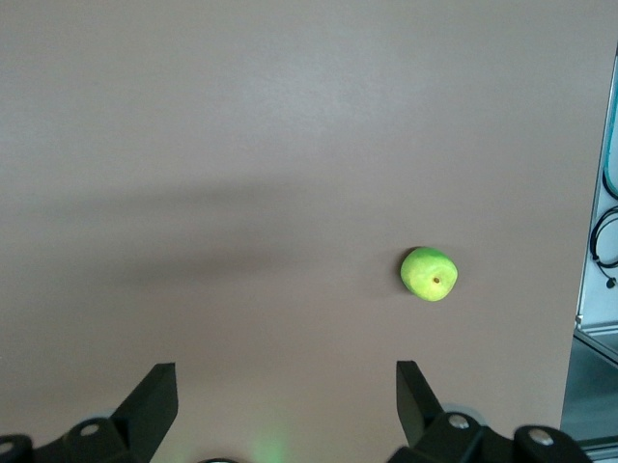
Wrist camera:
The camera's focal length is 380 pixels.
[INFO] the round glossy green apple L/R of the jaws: right
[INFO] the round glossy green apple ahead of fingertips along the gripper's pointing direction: 386mm
